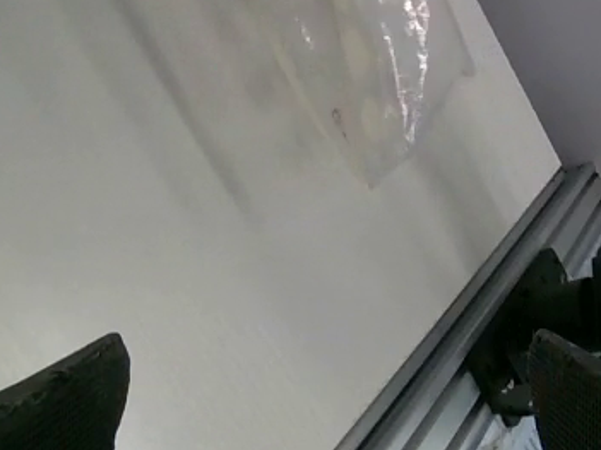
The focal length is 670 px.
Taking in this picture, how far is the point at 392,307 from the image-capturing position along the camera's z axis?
0.46m

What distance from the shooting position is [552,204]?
2.281ft

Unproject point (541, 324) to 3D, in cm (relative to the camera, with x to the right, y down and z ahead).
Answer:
(19.3, 7.9, 52.1)

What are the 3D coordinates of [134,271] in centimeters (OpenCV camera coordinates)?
(-8.3, 2.3, 33.5)

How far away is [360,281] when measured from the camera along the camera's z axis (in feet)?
1.47

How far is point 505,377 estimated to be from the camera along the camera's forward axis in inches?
19.78

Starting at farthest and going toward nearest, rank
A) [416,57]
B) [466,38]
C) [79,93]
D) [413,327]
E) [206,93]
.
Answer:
1. [466,38]
2. [416,57]
3. [413,327]
4. [206,93]
5. [79,93]

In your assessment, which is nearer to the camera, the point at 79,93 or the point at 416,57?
the point at 79,93

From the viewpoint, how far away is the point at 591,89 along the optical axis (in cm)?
74.6

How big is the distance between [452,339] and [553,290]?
0.348 ft

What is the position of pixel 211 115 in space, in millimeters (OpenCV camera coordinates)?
(-52, -65, 399)

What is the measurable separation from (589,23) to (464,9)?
0.496 ft

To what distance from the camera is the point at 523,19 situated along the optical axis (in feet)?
2.47

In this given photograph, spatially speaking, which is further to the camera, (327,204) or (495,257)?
(495,257)

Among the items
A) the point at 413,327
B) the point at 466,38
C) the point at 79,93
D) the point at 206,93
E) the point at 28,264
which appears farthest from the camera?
the point at 466,38

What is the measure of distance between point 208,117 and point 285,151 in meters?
0.06

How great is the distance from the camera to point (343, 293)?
0.43 meters

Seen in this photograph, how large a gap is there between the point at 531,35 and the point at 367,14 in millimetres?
320

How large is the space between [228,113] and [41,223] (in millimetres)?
141

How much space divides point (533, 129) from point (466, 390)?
0.35 metres

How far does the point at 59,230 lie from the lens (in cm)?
31.4

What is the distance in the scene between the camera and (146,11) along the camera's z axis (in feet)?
1.28
